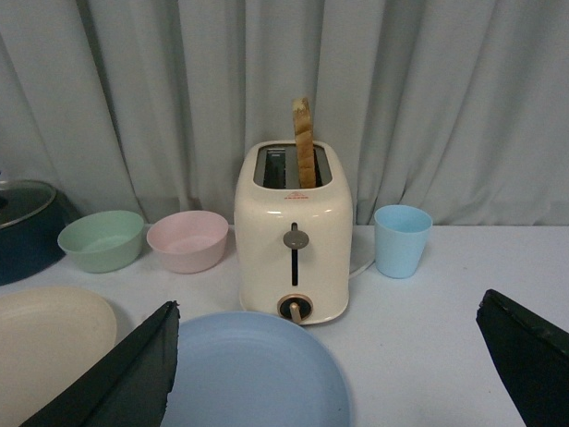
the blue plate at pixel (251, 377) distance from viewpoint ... 14.4 inches
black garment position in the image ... not visible
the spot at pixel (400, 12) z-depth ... 17.9 inches
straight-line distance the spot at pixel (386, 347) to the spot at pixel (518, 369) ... 14.0 inches
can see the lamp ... no
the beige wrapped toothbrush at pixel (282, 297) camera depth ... no beige wrapped toothbrush visible
